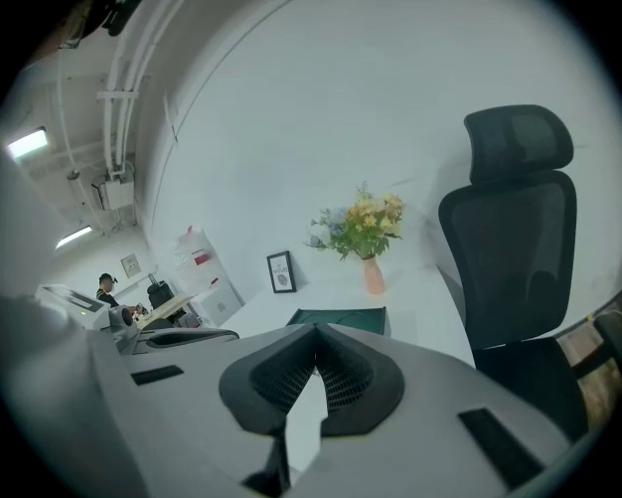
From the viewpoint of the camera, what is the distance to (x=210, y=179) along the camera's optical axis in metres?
0.81

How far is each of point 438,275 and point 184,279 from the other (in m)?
1.52

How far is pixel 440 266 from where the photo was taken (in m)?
0.43

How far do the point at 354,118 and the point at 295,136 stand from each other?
0.23 meters

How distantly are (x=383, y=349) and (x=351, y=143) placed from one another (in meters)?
0.56

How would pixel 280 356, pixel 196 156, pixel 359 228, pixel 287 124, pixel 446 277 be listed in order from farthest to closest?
pixel 196 156
pixel 287 124
pixel 446 277
pixel 359 228
pixel 280 356

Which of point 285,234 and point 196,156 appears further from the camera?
point 196,156

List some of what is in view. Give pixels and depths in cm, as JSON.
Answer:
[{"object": "box", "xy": [342, 317], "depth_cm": 33.0}]

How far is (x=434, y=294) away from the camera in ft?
1.11

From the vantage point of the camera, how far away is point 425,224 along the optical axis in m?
0.42

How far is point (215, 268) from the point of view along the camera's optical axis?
109.1 centimetres

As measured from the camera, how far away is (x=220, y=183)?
30.67 inches

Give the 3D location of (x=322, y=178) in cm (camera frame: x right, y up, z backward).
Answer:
(4.2, 26.1, -52.3)

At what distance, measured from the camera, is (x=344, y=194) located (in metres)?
0.51

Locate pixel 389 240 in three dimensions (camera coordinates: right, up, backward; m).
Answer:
(0.279, 0.031, -0.493)

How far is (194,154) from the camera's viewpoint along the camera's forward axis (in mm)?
805

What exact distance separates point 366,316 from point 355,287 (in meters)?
0.25

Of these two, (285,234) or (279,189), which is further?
(285,234)
